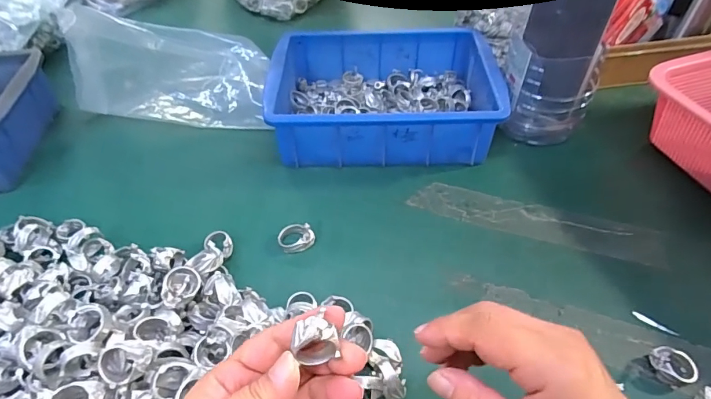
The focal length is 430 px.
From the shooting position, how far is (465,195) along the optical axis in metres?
0.43

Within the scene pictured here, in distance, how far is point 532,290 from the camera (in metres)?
0.36

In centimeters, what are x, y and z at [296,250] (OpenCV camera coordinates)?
(-5.3, 4.6, 38.6)

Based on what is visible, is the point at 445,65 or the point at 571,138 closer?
the point at 571,138

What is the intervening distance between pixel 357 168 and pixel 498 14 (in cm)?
26.1

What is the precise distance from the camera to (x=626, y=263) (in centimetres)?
36.8

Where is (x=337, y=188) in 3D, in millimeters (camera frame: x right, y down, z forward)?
(-18, -12, 442)

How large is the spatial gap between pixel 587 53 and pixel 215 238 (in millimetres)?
403

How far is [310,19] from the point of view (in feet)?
2.26

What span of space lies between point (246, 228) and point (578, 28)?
0.38m

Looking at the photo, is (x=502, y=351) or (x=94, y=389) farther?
(x=94, y=389)

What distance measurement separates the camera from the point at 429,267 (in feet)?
1.25

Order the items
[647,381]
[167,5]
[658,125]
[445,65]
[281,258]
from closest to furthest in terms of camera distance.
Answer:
1. [647,381]
2. [281,258]
3. [658,125]
4. [445,65]
5. [167,5]

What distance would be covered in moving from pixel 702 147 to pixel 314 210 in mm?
373

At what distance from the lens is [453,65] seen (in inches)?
21.38

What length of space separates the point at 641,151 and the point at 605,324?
0.23 metres

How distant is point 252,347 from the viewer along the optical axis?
22.5 cm

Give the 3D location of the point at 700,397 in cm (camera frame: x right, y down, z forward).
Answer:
(23.3, 13.4, 28.8)

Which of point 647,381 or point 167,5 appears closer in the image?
point 647,381

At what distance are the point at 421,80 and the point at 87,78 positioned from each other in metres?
0.38

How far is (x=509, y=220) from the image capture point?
0.41 metres

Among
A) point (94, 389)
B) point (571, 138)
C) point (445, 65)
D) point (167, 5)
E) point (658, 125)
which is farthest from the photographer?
point (167, 5)

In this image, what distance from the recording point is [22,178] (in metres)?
0.46
